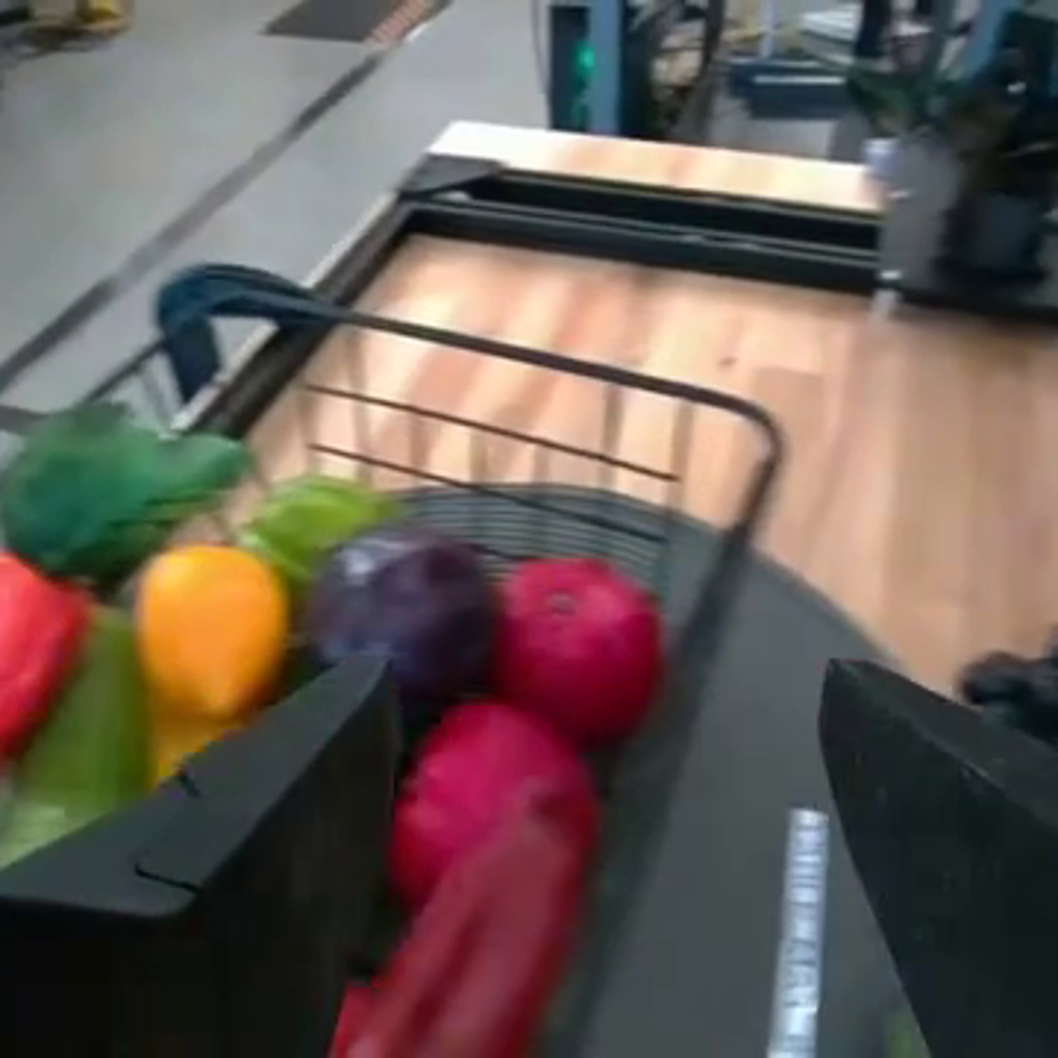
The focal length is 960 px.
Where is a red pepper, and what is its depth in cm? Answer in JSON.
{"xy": [480, 959], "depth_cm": 22.1}
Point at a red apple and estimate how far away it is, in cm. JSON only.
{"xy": [583, 630], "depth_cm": 32.1}
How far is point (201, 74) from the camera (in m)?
3.101
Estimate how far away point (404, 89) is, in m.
2.981
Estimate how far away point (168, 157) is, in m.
2.664
